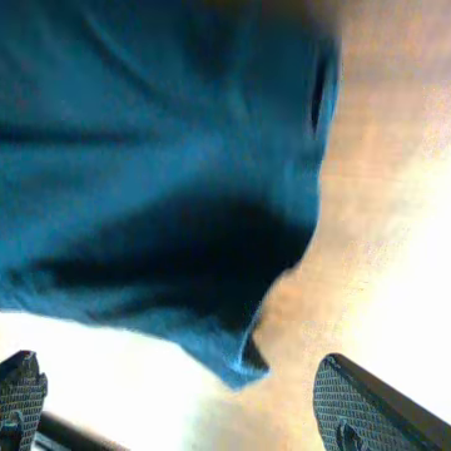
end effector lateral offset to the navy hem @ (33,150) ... left: 7.2 centimetres
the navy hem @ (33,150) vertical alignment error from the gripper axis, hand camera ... up: 2.1 centimetres
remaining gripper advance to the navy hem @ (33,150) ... 12.6 centimetres
